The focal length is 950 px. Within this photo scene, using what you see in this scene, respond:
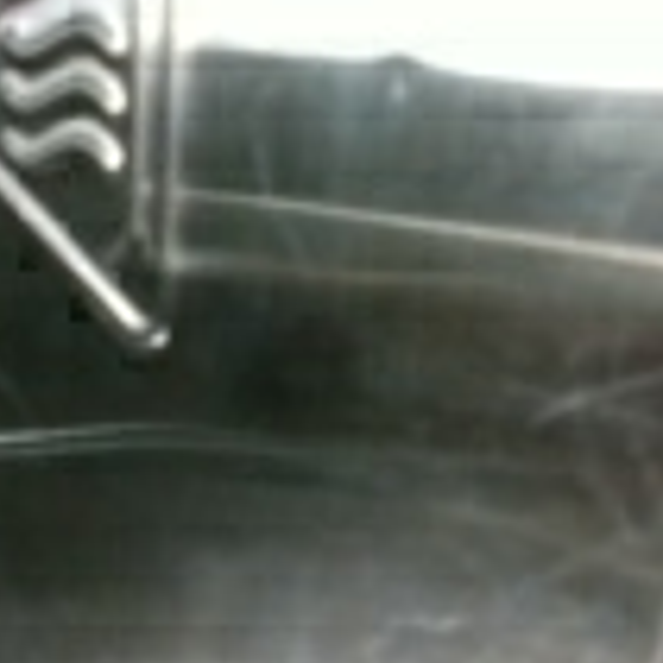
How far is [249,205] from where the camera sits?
0.214ft

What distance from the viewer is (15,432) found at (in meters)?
0.081

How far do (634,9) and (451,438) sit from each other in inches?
1.05

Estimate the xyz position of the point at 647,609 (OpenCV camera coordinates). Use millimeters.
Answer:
(19, 16, 55)

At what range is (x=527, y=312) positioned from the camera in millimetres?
56

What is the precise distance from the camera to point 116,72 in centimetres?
6.9

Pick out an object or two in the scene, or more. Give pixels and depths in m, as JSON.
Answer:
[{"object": "metal rod", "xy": [97, 274], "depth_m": 0.074}]

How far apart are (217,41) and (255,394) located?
2.4 cm

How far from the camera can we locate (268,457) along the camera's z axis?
0.222 feet

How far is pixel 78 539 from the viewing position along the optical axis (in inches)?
3.12

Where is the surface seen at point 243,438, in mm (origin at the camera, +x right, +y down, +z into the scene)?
(-6, 8, 69)

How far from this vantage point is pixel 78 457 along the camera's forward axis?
78 mm

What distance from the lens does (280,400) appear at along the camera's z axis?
6.6 centimetres
